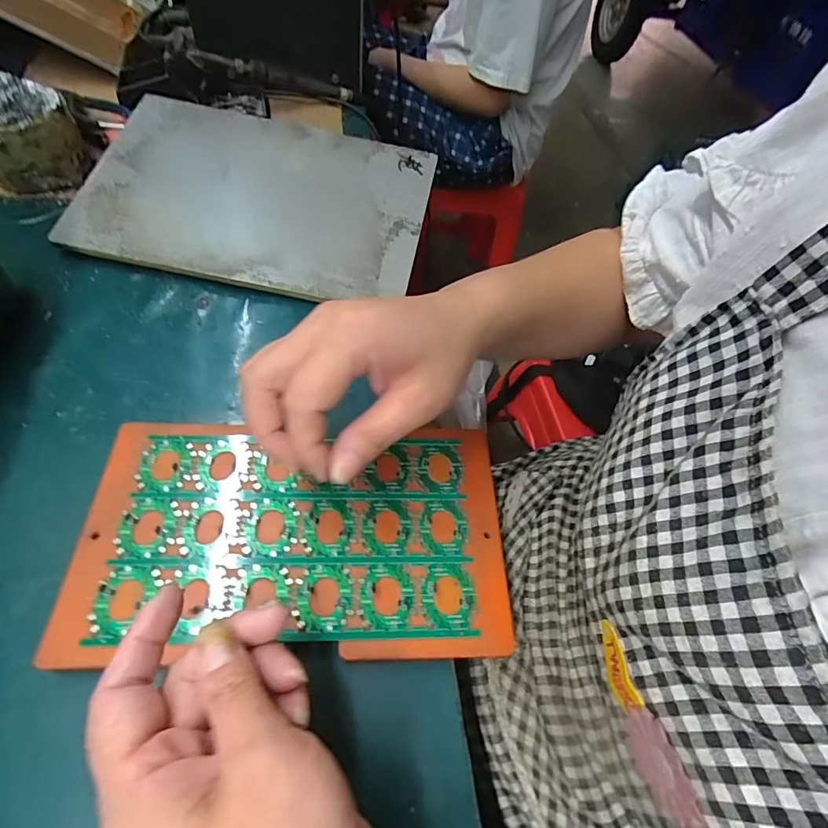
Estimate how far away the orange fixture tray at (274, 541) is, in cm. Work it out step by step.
Edge pixels: (38, 642), (513, 627)
Actual size: about 28.0 cm
Size in pixels = sqrt((513 - 38)^2 + (642 - 627)^2) = 475 px
Focal length: about 450 px
Distance from the camera = focal length * actual size / size in pixels = 450 * 28.0 / 475 = 26.5 cm
